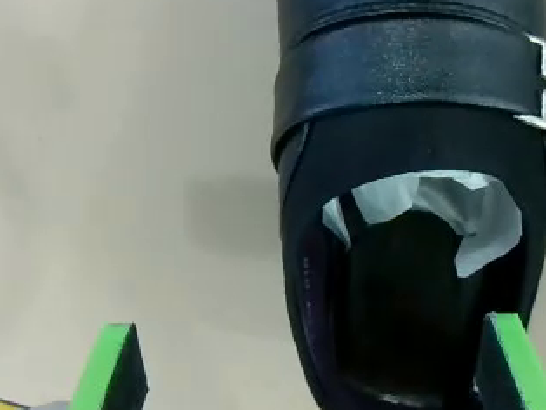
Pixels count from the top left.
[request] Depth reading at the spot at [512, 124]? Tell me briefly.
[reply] About 5.4 in.
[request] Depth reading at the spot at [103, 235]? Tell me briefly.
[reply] Roughly 10.4 in.
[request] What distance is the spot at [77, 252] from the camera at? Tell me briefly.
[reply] Roughly 10.7 in from the viewpoint.
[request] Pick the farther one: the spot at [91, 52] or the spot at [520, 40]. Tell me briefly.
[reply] The spot at [91, 52], by depth.
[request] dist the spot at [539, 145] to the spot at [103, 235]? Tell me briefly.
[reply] Roughly 7.3 in in a straight line.
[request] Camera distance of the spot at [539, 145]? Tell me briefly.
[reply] Close to 5.6 in.
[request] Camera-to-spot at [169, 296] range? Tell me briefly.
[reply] Approximately 10.7 in.
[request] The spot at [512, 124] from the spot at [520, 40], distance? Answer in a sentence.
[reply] I get 0.9 in.
